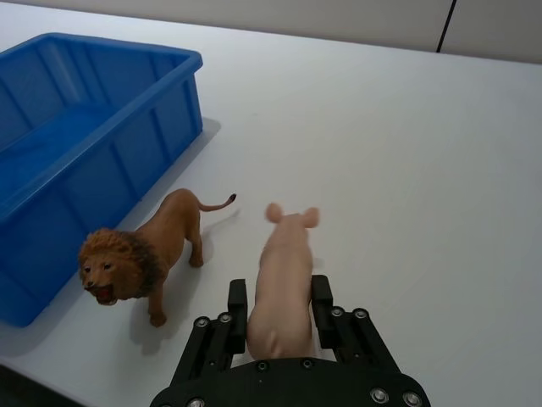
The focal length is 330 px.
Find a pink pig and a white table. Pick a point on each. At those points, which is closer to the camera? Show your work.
Pink pig: pixel (284, 271), depth ≈ 16.3 cm
White table: pixel (406, 128), depth ≈ 32.6 cm
Depths: 16.3 < 32.6
Closer: pink pig
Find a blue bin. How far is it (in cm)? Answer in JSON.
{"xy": [126, 55], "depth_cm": 30.7}
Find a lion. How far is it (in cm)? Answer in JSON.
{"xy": [147, 250], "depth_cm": 16.0}
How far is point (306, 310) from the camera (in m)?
0.15
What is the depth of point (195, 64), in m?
0.28
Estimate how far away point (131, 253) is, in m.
0.15
